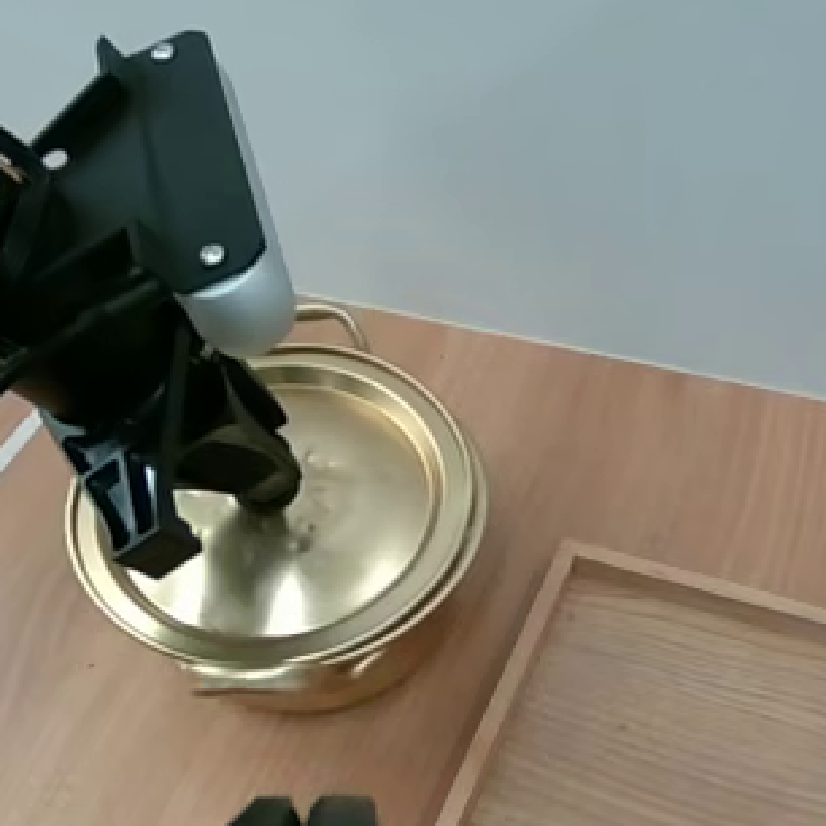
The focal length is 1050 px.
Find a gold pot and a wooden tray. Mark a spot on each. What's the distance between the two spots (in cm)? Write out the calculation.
Gold pot: at (306, 603), depth ≈ 41.1 cm
Wooden tray: at (684, 778), depth ≈ 41.7 cm
Offset across the image ≈ 16.6 cm
Depth offset = 41.7 − 41.1 = 0.6 cm
Distance = √(offset across the image² + depth offset²) = √(16.6² + 0.6²) = 16.6 cm
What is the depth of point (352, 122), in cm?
53.0
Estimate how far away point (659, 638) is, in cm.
45.8
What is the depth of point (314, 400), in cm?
48.2
